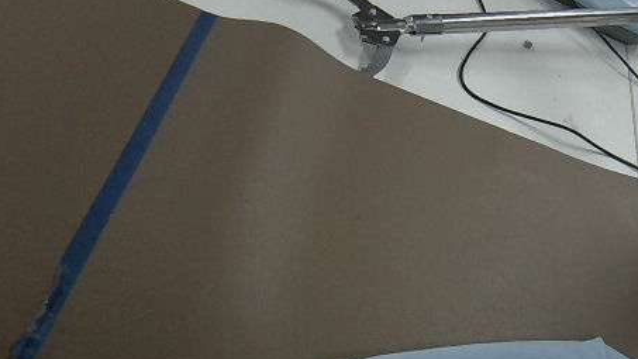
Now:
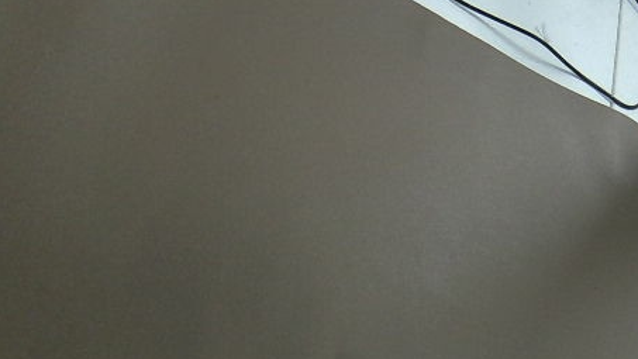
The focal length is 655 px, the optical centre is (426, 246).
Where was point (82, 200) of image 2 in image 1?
[284, 305]
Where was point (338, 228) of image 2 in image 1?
[463, 304]
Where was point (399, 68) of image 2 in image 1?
[481, 174]
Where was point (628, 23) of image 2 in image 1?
out of view
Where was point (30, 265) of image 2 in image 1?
[259, 357]
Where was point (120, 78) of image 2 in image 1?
[291, 212]
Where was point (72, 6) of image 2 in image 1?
[249, 164]
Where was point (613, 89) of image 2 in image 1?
out of view
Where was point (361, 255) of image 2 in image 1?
[483, 323]
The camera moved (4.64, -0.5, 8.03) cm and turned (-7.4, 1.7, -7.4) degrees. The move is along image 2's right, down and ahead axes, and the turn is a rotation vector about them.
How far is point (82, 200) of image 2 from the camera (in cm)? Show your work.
Same point in image 1: (284, 305)
Lens distortion: small
With the camera's turn undone = (284, 305) rotated by (7.4, -1.7, 7.4) degrees = (263, 200)
Shift in x = 263 − 82 = 181 px
Pixels from centre = 263 − 426 = -163 px
Depth = (focal length × move right − pixels from centre × move ahead) / shift = (655 × 4.64 − (-163) × 8.03) / 181 = (3039.2 − (-1308.89)) / 181 = 4348.09 / 181 = 24.0 cm
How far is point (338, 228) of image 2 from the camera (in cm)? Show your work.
Same point in image 1: (463, 304)
Lens distortion: small
With the camera's turn undone = (463, 304) rotated by (7.4, -1.7, 7.4) degrees = (441, 222)
Shift in x = 441 − 338 = 103 px
Pixels from centre = 441 − 426 = 15 px
Depth = (focal length × move right − pixels from centre × move ahead) / shift = (655 × 4.64 − 15 × 8.03) / 103 = (3039.2 − 120.45) / 103 = 2918.75 / 103 = 28.3 cm
